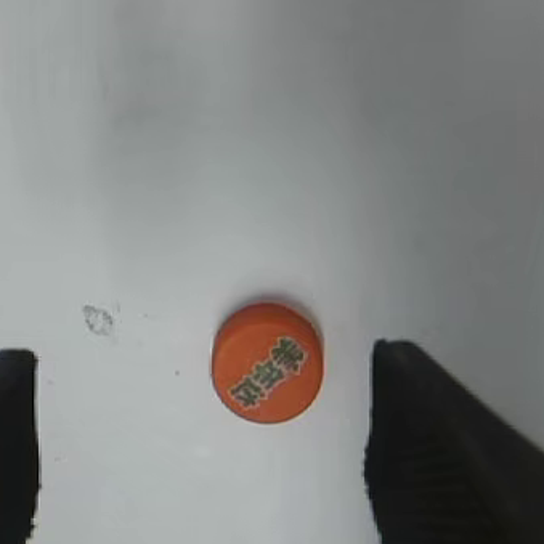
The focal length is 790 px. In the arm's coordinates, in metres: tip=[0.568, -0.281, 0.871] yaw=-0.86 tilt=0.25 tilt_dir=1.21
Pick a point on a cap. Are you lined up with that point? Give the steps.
Cap: at (265, 363)
Spot straight below the gripper: (239, 271)
Error right in the image ≈ 0.007 m
Error up in the image ≈ -0.021 m
Image right, in the arm's axes = (cos(yaw), sin(yaw)) = (cos(-0.86), sin(-0.86)) = (0.652, -0.758)
Image up, in the arm's axes = (-sin(yaw), cos(yaw)) = (0.758, 0.652)
Move = error right × image right + error up × image up = 0.007 × (0.652, -0.758) + (-0.021) × (0.758, 0.652) = (-0.011, -0.019) m
Target = tip + move = (0.568, -0.281) + (-0.011, -0.019) = (0.557, -0.300) m
Distance to move = √((-0.011)² + (-0.019)²) = 0.022 m
Lined up (within 0.02 m)? 0.022 ≥ 0.02, so no
